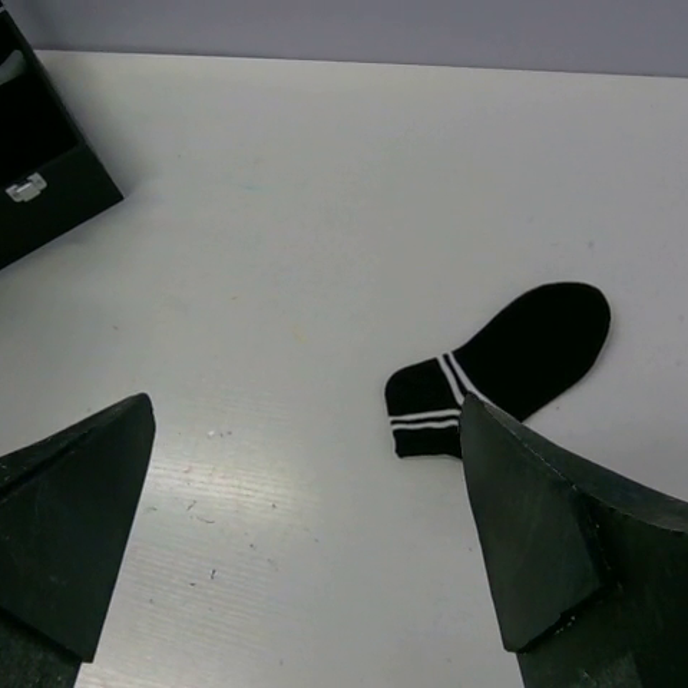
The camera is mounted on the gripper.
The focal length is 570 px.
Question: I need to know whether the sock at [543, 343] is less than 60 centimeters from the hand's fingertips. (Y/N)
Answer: Y.

